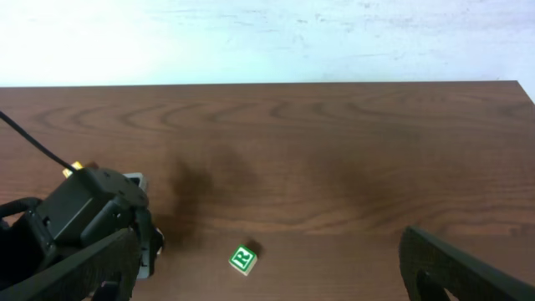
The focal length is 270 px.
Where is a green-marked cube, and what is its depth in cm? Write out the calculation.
Pixel: (242, 260)
Edges: (234, 253), (252, 266)
Span in the image = sqrt((252 - 234)**2 + (266 - 253)**2) = 22 px
True span ~ 3.3 cm
Distance from the camera = focal length * true span / span in the image = 270 * 3.3 / 22 = 40.5 cm
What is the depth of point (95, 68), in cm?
64.9
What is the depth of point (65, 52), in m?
0.62
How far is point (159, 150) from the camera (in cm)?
54.3
